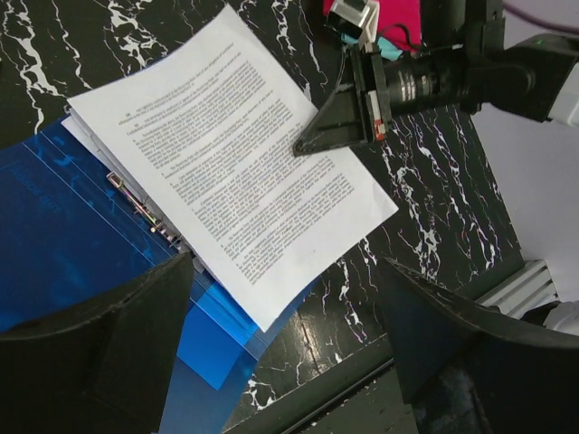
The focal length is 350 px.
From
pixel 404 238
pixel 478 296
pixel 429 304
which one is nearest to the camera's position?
pixel 429 304

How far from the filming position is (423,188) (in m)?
0.583

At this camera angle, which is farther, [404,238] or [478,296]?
[478,296]

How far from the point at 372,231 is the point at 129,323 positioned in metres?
0.446

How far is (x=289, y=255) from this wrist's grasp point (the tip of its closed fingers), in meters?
0.273

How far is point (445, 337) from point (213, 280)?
31.8 centimetres

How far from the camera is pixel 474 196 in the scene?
65.0 cm

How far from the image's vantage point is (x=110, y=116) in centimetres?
35.6

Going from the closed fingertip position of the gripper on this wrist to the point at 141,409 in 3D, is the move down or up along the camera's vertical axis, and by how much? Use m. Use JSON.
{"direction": "down", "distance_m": 0.034}

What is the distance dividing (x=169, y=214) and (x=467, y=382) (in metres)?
0.326

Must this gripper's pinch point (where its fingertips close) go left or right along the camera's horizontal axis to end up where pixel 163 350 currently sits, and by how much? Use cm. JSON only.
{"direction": "left", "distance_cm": 3.9}

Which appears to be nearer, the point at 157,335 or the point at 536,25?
the point at 157,335

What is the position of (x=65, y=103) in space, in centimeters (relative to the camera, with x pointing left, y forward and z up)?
(22.4, 34.7, 11.6)

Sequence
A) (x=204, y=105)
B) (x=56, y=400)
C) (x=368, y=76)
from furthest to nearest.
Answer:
(x=204, y=105), (x=368, y=76), (x=56, y=400)

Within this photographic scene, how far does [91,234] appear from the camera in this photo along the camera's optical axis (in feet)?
1.088

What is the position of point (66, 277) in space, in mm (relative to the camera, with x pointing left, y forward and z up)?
(202, 314, -51)

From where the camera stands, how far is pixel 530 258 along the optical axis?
740 millimetres

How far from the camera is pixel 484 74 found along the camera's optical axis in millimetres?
317

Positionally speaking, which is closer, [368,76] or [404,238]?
[368,76]

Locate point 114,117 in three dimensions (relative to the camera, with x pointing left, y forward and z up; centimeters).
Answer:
(18.0, 35.8, 10.5)

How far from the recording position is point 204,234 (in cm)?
36.8

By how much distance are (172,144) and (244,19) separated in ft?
0.738

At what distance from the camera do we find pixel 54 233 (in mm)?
317

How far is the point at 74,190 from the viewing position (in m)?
0.333

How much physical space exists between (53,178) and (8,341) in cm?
33.3

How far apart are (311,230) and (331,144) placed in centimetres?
11.3

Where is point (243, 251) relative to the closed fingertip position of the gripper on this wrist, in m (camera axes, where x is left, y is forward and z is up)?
(0.050, 0.240, -0.016)
